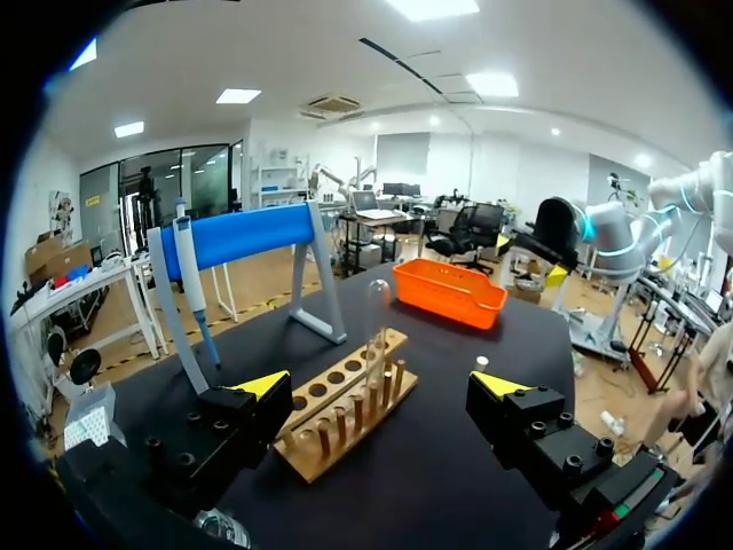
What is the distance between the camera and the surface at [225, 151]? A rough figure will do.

421 cm

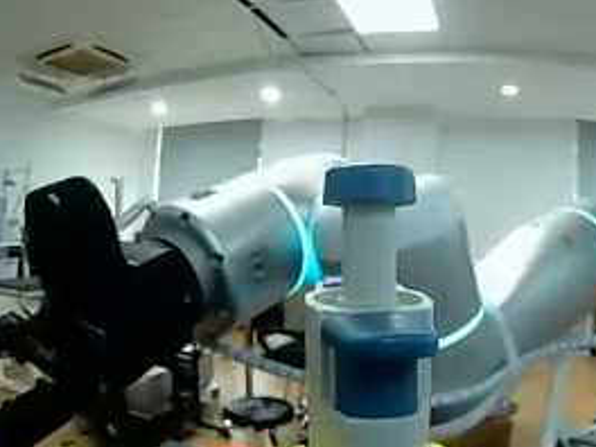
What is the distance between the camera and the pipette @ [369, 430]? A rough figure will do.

9 cm

